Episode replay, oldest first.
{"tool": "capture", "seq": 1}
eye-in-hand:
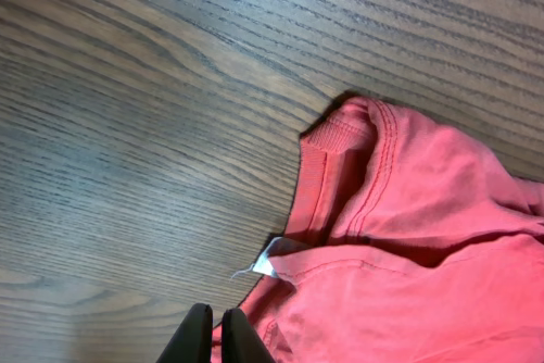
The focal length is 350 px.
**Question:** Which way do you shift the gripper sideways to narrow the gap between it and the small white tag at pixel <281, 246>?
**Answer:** right

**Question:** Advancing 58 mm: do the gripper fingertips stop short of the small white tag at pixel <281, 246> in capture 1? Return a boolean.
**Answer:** true

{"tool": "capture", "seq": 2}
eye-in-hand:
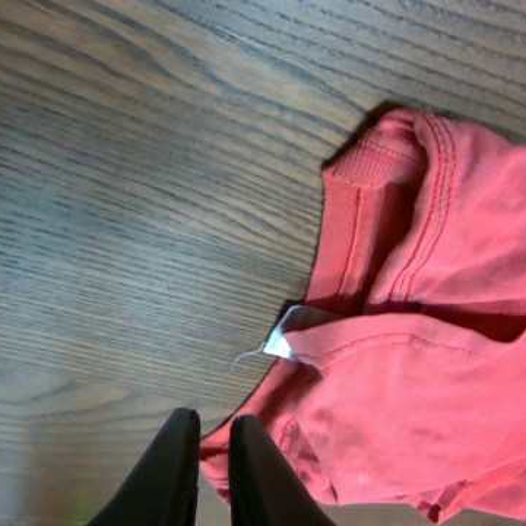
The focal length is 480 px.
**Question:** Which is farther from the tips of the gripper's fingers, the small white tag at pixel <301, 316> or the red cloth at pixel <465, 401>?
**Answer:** the red cloth

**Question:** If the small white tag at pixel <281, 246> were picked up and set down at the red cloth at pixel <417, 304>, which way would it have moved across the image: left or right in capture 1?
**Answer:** right

